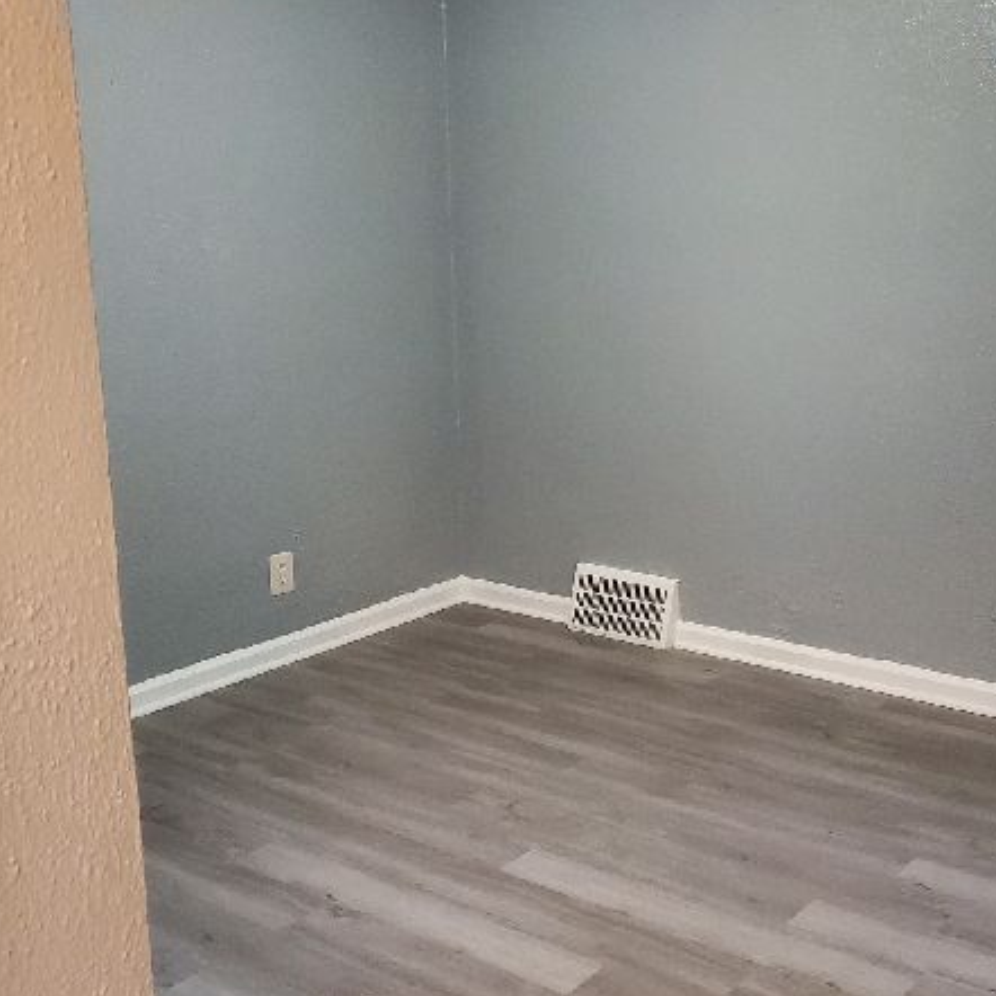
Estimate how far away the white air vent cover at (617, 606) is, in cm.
411.7
